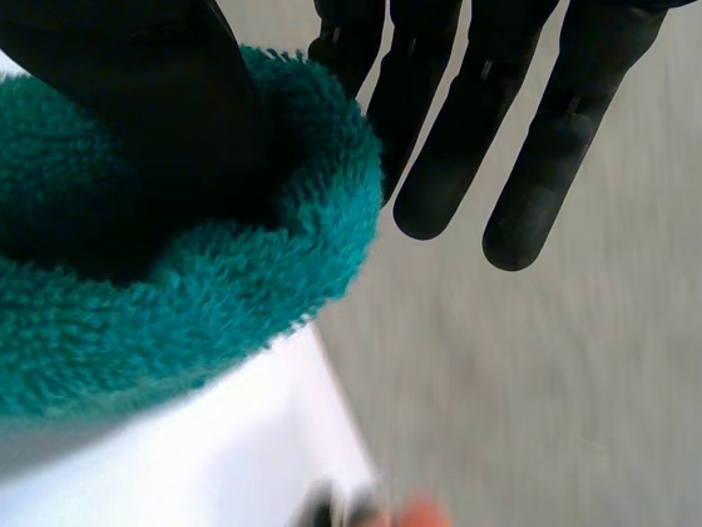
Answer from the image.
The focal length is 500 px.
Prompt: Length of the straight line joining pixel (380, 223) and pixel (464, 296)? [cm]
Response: Approximately 14 centimeters.

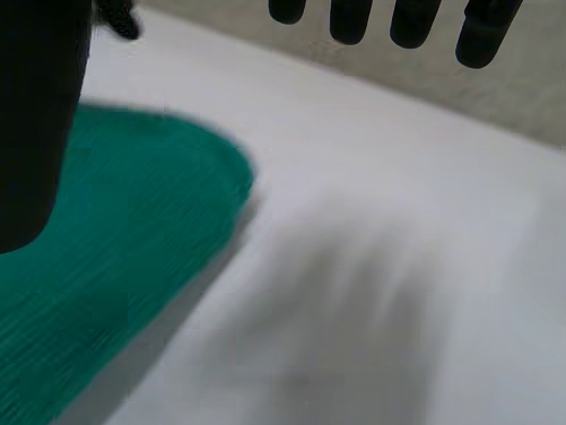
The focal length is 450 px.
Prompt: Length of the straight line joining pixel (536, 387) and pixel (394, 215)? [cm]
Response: Approximately 14 centimeters.

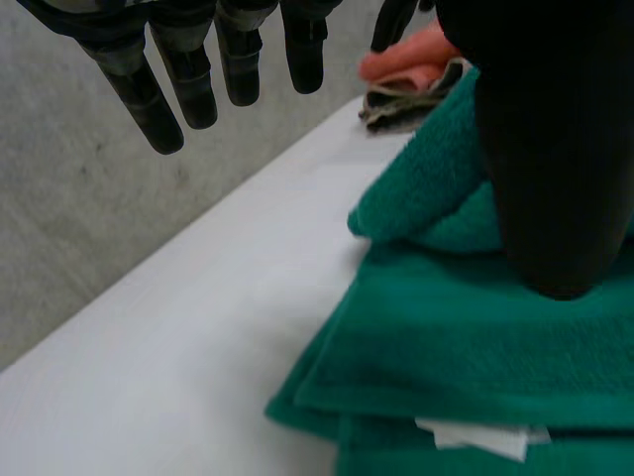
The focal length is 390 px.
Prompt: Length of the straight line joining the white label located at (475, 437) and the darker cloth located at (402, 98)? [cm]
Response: Approximately 45 centimeters.

